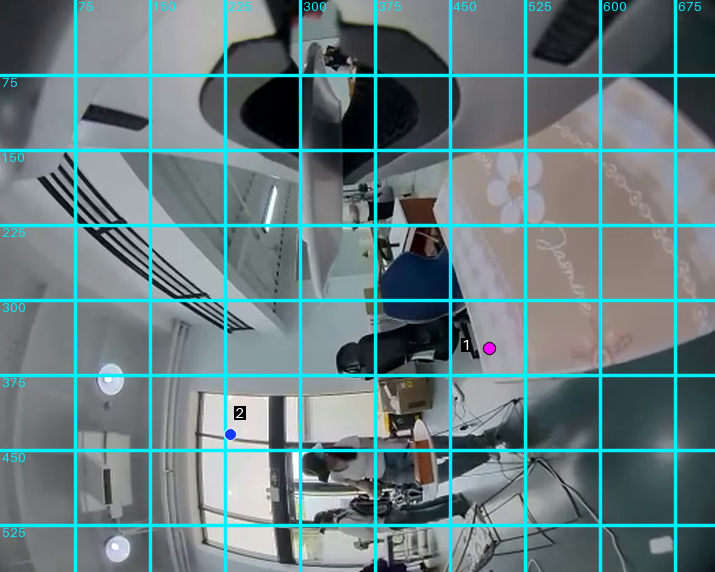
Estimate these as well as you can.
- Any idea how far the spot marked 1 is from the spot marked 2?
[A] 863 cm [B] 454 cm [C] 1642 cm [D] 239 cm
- [B] 454 cm
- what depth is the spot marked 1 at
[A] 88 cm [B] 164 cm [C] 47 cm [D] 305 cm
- [C] 47 cm
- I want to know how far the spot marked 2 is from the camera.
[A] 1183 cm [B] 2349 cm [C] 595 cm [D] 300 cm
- [D] 300 cm
